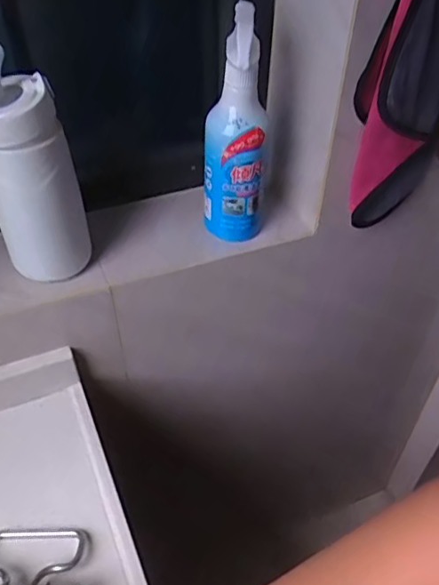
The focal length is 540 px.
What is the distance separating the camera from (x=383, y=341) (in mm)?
887

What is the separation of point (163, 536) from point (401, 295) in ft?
1.663

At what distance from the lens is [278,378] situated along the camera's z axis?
0.853m

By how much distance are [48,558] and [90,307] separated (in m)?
0.242

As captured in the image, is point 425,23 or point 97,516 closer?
point 425,23

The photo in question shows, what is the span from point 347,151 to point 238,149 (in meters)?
0.132

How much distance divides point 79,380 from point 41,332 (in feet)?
0.233

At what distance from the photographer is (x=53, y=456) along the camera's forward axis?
0.553 meters

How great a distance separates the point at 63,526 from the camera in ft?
1.652

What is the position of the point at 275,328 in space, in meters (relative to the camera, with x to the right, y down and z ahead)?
(0.075, 0.049, 0.728)

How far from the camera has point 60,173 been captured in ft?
1.653

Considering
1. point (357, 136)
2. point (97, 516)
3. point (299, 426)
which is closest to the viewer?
point (97, 516)

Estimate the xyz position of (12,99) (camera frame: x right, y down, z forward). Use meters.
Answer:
(-0.171, -0.160, 0.461)

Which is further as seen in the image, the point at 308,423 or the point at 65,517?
the point at 308,423

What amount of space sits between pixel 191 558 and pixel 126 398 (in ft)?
0.895

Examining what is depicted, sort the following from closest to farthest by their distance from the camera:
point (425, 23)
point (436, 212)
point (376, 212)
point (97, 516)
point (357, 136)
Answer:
point (425, 23), point (97, 516), point (357, 136), point (376, 212), point (436, 212)

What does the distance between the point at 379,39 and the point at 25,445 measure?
1.713 ft

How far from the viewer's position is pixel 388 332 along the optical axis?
2.896ft

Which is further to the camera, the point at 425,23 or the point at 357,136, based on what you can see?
the point at 357,136

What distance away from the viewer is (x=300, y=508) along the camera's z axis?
109.7 cm

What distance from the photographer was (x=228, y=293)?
644 millimetres

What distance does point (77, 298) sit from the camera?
1.855 feet

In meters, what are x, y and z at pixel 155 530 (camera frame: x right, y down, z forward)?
(-0.090, 0.337, 0.758)
